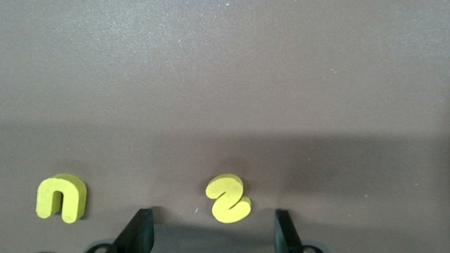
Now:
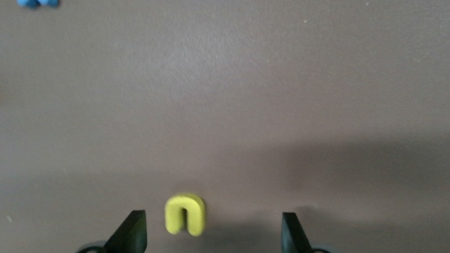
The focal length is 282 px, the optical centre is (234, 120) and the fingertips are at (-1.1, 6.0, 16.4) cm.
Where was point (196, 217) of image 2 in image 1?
[73, 203]
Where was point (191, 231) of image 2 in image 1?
[64, 218]
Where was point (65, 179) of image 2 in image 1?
out of view
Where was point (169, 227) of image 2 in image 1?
[39, 211]
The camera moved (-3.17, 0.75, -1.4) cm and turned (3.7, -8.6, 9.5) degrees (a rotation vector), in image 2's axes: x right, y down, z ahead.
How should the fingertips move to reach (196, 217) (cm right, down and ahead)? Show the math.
Match in image 1: (73, 203)
Lens distortion: small
Corrected for the turn = (73, 203) rotated by (-3.7, 8.6, -9.5) degrees = (138, 238)
Parallax in x = 138 - 196 = -58 px
Pixels from centre = 138 - 234 = -96 px
Depth = (focal length * move right - pixels from centre * move ahead) / parallax = (282 * (-3.17) - (-96) * (-1.4)) / (-58) = (-893.94 - 134.4) / (-58) = -1028.34 / (-58) = 17.7 cm
Right of the camera = (x - centre x) * depth / focal length = (196 - 234) * 17.7 / 282 = -2.4 cm
Down from the camera = (y - centre y) * depth / focal length = (217 - 120) * 17.7 / 282 = 6.1 cm
From the fingertips = (right, down, depth) - fingertips = (-2.4, 6.1, 17.7) - (-1.1, 6.0, 16.4) = (-1.3, 0.1, 1.3) cm
Between the fingers? maybe
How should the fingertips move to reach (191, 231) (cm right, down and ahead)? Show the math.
Match in image 1: (64, 218)
Lens distortion: small
Corrected for the turn = (64, 218) rotated by (-3.7, 8.6, -9.5) degrees = (132, 254)
Parallax in x = 132 - 191 = -59 px
Pixels from centre = 132 - 234 = -102 px
Depth = (focal length * move right - pixels from centre * move ahead) / parallax = (282 * (-3.17) - (-102) * (-1.4)) / (-59) = (-893.94 - 142.8) / (-59) = -1036.74 / (-59) = 17.6 cm
Right of the camera = (x - centre x) * depth / focal length = (191 - 234) * 17.6 / 282 = -2.7 cm
Down from the camera = (y - centre y) * depth / focal length = (231 - 120) * 17.6 / 282 = 6.9 cm
From the fingertips = (right, down, depth) - fingertips = (-2.7, 6.9, 17.6) - (-1.1, 6.0, 16.4) = (-1.6, 0.9, 1.2) cm
Between the fingers? maybe
